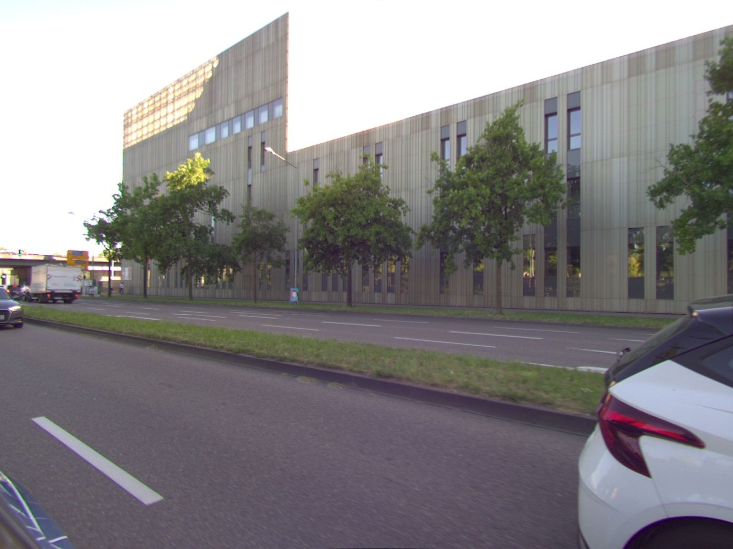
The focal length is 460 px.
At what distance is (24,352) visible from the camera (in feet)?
34.1

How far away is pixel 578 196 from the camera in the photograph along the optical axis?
91.7 ft

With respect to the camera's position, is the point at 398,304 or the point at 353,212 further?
the point at 398,304

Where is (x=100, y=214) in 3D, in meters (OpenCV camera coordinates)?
(-26.36, -5.83, 46.35)

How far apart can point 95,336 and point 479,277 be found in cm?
2242

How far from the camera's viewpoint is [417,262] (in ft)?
108

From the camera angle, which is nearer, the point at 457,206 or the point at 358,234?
the point at 457,206

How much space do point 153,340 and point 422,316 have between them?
568 inches

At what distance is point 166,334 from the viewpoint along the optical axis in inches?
428

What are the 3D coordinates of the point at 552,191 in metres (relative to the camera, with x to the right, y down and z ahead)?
(7.83, -3.40, 18.94)

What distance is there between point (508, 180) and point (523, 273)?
8609 millimetres

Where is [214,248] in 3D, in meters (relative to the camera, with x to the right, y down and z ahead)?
(-14.26, -2.36, 43.54)

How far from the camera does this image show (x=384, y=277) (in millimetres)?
35006

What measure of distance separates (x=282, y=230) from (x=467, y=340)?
86.6ft

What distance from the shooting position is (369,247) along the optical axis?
30.9 m

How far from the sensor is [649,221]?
2297 cm

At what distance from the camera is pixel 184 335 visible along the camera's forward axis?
11020mm

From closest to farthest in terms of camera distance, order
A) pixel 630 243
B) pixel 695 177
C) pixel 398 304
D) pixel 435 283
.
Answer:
pixel 695 177 < pixel 630 243 < pixel 435 283 < pixel 398 304

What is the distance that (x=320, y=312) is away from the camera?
2771cm

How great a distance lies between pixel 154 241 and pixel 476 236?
1273 inches

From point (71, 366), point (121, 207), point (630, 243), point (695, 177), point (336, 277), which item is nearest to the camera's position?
point (71, 366)

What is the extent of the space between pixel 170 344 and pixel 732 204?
1733 cm

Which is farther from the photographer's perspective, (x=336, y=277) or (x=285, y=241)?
(x=336, y=277)
